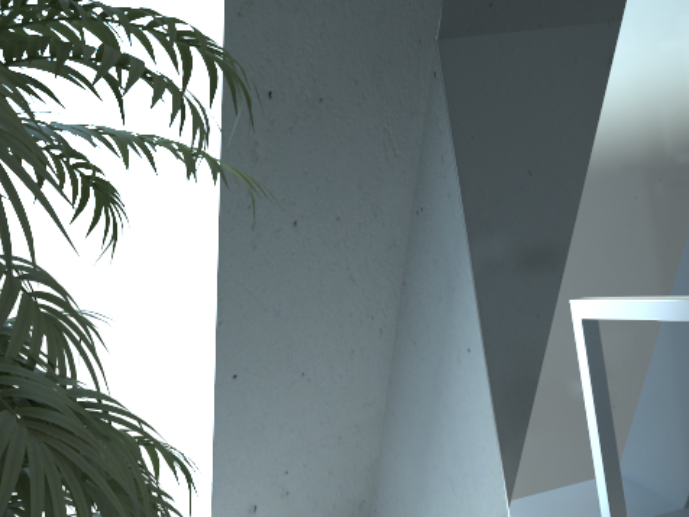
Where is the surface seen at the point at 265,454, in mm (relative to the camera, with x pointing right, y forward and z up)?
(-188, 3061, -468)

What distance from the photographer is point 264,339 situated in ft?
9.34

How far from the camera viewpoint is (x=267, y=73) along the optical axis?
246cm

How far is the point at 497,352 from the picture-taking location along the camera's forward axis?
2520 mm

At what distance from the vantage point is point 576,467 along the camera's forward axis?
2.29 meters

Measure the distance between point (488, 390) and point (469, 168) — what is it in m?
0.45

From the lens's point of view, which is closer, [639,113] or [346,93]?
[639,113]

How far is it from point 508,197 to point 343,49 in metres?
0.44

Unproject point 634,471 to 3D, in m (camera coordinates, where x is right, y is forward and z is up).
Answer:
(0.49, 2.12, -0.36)

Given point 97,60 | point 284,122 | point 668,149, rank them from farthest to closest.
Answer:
point 284,122 > point 668,149 > point 97,60

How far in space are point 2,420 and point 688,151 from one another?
1.17 m

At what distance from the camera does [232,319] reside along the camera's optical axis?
278 cm

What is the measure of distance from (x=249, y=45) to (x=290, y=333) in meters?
0.73

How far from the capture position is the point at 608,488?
1959 mm

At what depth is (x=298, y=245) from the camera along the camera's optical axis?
2.73 meters

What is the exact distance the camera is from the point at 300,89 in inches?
98.7

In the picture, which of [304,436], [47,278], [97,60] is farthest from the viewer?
[304,436]

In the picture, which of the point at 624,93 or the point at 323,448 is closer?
the point at 624,93

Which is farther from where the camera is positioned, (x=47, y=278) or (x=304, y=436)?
(x=304, y=436)

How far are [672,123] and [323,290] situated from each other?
3.67ft

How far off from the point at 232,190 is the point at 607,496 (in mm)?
1019

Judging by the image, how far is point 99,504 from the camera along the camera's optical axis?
1086 mm

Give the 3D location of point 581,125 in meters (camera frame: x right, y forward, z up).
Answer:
(0.39, 2.11, 0.22)
